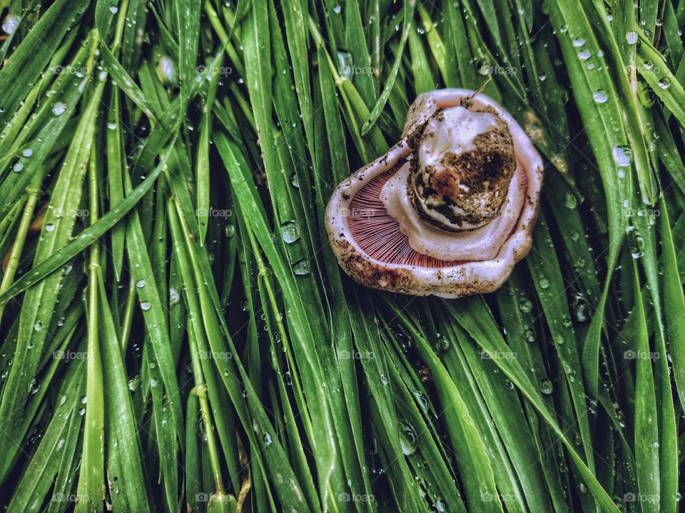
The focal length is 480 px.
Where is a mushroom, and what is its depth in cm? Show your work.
Position in the image: (439, 202)
Endpoints: (356, 279), (519, 127)
Apparent size = √((519 − 356)² + (279 − 127)²) = 223 px
Real size ≈ 5.9 cm
Distance from the camera = focal length × real size ÷ apparent size = 480 × 5.9 ÷ 223 = 12.7 cm
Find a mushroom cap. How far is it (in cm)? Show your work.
Position in the image: (385, 234)
Endpoints: (336, 254), (541, 179)
Apparent size = √((541 − 336)² + (254 − 179)²) = 218 px
Real size ≈ 6.0 cm
Distance from the camera = focal length × real size ÷ apparent size = 480 × 6.0 ÷ 218 = 13.2 cm
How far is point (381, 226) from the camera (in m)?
0.137
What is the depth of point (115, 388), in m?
0.132
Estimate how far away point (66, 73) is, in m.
0.144
